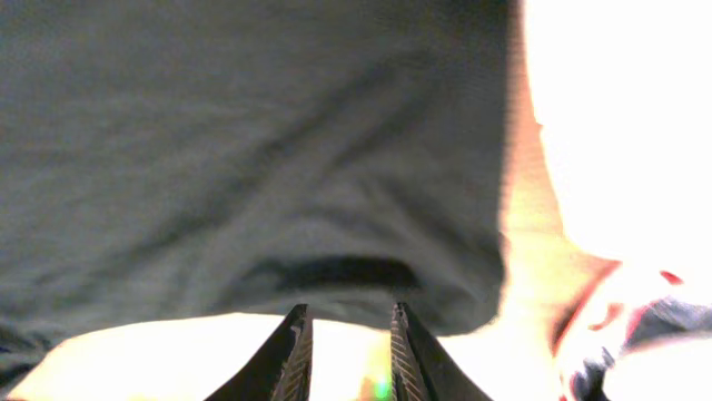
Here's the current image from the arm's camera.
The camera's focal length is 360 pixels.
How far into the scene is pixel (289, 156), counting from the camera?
18.6 centimeters
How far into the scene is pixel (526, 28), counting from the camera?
14.1 centimeters
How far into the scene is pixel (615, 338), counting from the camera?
21.1 centimeters
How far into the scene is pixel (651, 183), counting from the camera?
14.7 centimeters
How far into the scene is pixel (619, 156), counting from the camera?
14.8 centimeters
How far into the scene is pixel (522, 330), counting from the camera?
24.4 centimeters
